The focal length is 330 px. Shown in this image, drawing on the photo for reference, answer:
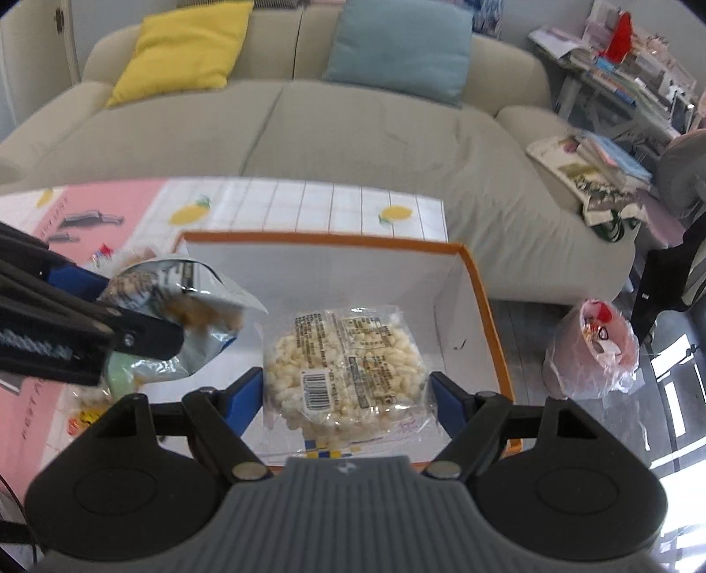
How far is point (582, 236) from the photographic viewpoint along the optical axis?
63.4 centimetres

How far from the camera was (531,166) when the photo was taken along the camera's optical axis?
0.739 m

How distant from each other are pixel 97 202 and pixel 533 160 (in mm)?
1060

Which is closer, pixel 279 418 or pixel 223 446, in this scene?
pixel 223 446

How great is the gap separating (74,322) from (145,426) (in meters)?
0.048

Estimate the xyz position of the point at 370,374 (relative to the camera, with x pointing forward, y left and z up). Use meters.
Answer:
(0.128, -0.008, -0.030)

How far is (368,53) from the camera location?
0.806m

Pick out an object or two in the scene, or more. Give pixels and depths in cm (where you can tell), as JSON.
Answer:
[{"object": "beige sofa", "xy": [309, 119], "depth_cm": 69.6}, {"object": "silver bag", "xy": [194, 308]}, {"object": "pink plastic bag", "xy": [591, 344], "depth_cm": 64.2}, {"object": "orange-rimmed white box", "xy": [481, 304], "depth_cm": 28.8}]

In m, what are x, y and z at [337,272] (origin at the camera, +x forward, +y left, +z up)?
(0.350, 0.013, 0.027)

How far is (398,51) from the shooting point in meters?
0.794

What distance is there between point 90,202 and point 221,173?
0.277 meters

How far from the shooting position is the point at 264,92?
2.640 ft

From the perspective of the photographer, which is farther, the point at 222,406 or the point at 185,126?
the point at 185,126

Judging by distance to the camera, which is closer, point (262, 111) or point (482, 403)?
point (482, 403)

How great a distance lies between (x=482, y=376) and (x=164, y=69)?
1.125m

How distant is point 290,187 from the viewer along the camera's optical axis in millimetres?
535

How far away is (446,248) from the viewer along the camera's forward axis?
326mm

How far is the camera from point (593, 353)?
0.597m
